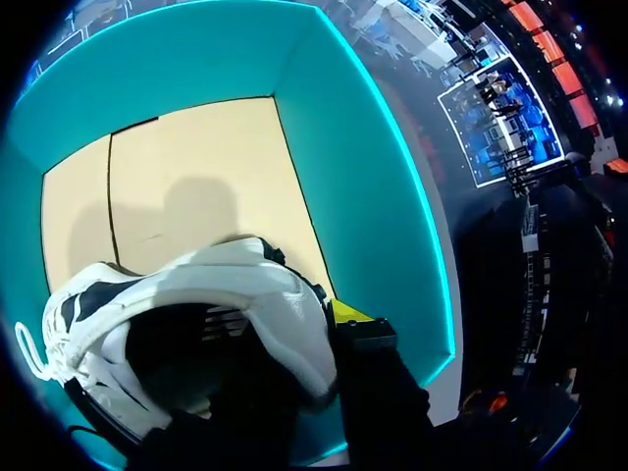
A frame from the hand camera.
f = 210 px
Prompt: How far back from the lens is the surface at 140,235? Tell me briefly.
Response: The depth is 5.6 in.

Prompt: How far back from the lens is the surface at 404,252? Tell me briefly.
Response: The depth is 4.7 in.

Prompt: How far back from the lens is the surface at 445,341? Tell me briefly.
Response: The depth is 3.9 in.

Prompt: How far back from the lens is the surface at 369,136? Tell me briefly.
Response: The depth is 4.6 in.

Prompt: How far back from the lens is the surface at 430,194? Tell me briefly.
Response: The depth is 13.4 in.

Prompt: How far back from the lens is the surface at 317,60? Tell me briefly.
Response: The depth is 5.2 in.

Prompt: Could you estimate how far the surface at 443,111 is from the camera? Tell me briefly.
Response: Looks like 18.5 in.

